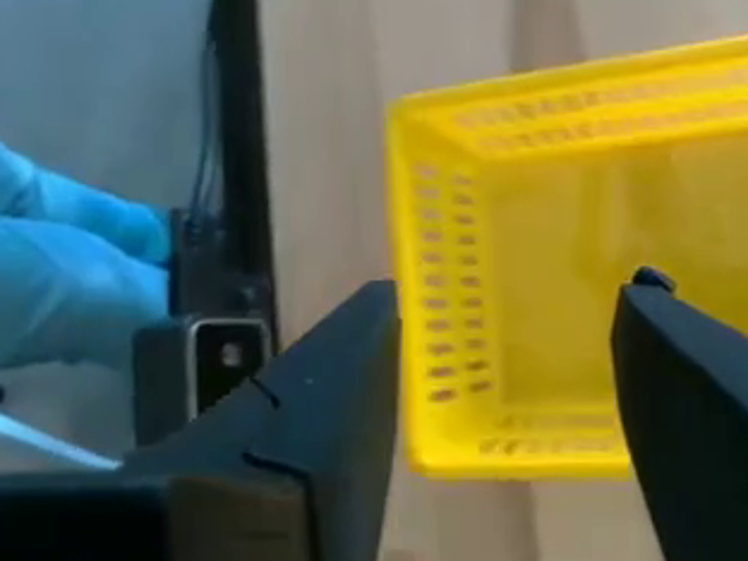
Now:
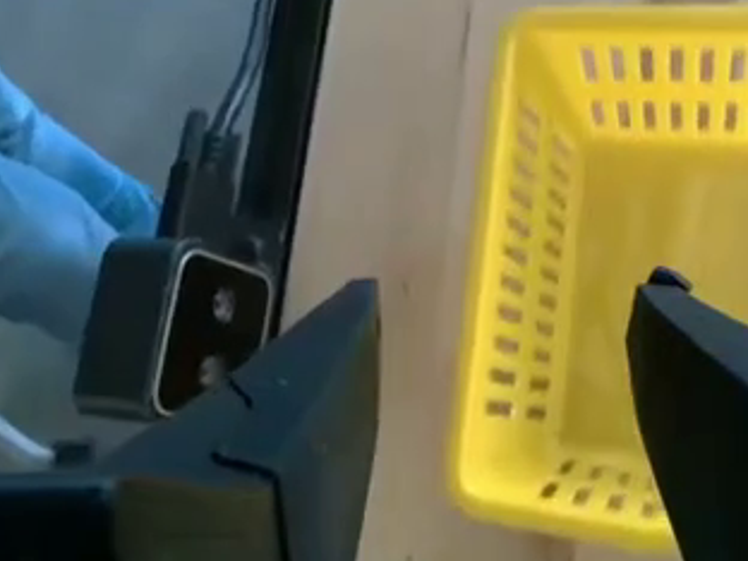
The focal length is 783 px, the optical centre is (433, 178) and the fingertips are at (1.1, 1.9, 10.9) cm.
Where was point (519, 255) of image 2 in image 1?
[435, 278]
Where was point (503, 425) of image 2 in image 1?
[450, 405]
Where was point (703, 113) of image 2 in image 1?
[565, 132]
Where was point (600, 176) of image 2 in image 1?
[499, 188]
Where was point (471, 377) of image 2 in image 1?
[414, 377]
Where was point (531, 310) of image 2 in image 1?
[457, 314]
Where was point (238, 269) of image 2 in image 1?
[236, 324]
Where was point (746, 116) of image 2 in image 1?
[598, 128]
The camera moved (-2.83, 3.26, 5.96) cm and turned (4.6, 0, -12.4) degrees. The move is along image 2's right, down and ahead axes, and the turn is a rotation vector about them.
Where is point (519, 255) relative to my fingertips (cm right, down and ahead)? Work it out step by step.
In image 1: (435, 278)
Lens distortion: small
Corrected for the turn = (435, 278) rotated by (-4.6, 0, 12.4) degrees = (406, 340)
Disparity in x = 406 - 519 = -113 px
Pixels from centre = 406 - 433 = -27 px
Depth = (focal length * move right - pixels from centre * move ahead) / disparity = (783 * (-2.83) - (-27) * 5.96) / (-113) = (-2215.89 - (-160.92)) / (-113) = -2054.97 / (-113) = 18.2 cm
Right of the camera = (x - centre x) * depth / focal length = (519 - 433) * 18.2 / 783 = 2.0 cm
Down from the camera = (y - centre y) * depth / focal length = (255 - 178) * 18.2 / 783 = 1.8 cm
Offset = (right, down, depth) - fingertips = (2.0, 1.8, 18.2) - (1.1, 1.9, 10.9) = (0.9, -0.1, 7.3) cm
Between the fingers? no
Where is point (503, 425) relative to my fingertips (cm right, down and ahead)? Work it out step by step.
In image 1: (450, 405)
Lens distortion: small
Corrected for the turn = (450, 405) rotated by (-4.6, 0, 12.4) degrees = (393, 473)
Disparity in x = 393 - 503 = -110 px
Pixels from centre = 393 - 433 = -40 px
Depth = (focal length * move right - pixels from centre * move ahead) / disparity = (783 * (-2.83) - (-40) * 5.96) / (-110) = (-2215.89 - (-238.4)) / (-110) = -1977.49 / (-110) = 18.0 cm
Right of the camera = (x - centre x) * depth / focal length = (503 - 433) * 18.0 / 783 = 1.6 cm
Down from the camera = (y - centre y) * depth / focal length = (425 - 178) * 18.0 / 783 = 5.7 cm
Offset = (right, down, depth) - fingertips = (1.6, 5.7, 18.0) - (1.1, 1.9, 10.9) = (0.5, 3.8, 7.1) cm
Between the fingers? no
